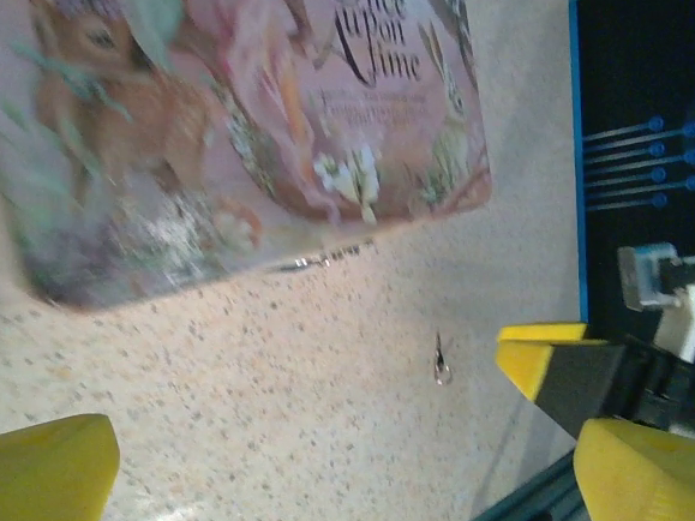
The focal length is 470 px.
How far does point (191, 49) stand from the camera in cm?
13.7

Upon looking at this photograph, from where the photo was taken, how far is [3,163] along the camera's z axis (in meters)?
0.10

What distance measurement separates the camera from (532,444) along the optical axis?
0.51 meters

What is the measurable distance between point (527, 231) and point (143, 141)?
0.49 meters

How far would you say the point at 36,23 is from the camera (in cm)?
10.6

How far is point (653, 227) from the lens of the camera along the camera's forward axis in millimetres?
672

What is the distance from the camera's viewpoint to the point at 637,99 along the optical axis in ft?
2.30

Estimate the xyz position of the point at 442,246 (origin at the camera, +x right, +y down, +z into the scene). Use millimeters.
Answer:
(80, -11, 396)

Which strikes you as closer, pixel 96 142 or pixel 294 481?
pixel 96 142

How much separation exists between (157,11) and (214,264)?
0.238 feet

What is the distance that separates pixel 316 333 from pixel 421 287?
11.9cm

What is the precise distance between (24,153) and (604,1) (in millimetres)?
883

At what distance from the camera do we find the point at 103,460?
88 mm

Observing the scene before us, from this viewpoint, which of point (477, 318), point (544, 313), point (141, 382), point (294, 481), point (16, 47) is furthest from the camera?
point (544, 313)

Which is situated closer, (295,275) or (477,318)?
(295,275)

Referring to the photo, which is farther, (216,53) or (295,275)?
(295,275)

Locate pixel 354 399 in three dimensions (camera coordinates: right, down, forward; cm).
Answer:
(0.5, 9.1, 30.5)

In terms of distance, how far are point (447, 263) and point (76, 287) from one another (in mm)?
328

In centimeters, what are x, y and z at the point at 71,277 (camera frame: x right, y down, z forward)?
(-6.5, 0.4, 10.8)

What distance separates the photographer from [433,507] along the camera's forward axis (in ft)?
1.20

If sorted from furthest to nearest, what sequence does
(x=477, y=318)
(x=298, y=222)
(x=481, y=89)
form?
(x=481, y=89) > (x=477, y=318) > (x=298, y=222)

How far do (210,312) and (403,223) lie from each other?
10.5 centimetres

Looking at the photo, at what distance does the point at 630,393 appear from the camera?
262 mm
